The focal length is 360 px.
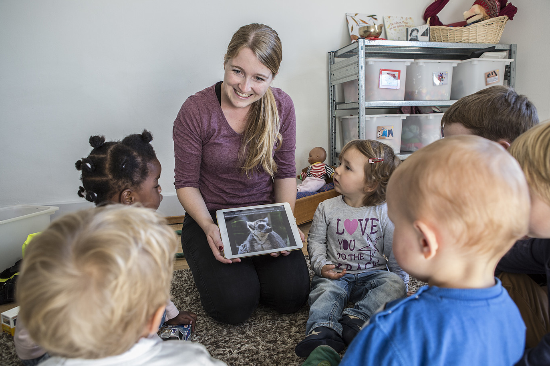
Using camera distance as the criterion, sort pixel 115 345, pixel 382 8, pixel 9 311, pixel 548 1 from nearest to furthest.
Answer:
pixel 115 345, pixel 9 311, pixel 548 1, pixel 382 8

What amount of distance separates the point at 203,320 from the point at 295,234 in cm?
40

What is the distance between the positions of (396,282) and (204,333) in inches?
23.5

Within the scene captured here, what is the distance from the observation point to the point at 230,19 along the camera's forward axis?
2.19 m

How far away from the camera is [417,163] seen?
515 millimetres

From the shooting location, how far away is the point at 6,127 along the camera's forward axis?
2038 millimetres

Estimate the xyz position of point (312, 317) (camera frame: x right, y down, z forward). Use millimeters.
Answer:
(104, 376, 1009)

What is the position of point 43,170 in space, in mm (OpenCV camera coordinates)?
(-1354, -75, 2124)

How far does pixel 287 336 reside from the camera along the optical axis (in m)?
1.05

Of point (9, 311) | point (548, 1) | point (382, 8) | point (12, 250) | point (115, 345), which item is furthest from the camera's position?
point (382, 8)

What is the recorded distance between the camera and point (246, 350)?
0.99m

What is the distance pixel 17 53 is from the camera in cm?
197

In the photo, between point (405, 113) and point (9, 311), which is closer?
point (9, 311)

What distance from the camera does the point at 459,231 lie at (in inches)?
18.9

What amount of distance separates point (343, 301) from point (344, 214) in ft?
0.94

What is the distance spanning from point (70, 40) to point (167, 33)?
0.52m

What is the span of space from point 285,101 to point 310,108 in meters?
1.13

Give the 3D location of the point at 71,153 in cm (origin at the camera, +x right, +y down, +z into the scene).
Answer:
(-120, -17, 214)

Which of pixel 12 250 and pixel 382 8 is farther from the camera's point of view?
pixel 382 8

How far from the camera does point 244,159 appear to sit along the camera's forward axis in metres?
1.30

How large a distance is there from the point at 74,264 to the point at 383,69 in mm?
2050

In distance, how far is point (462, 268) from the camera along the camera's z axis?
0.51 meters

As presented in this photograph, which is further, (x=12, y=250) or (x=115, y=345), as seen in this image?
(x=12, y=250)
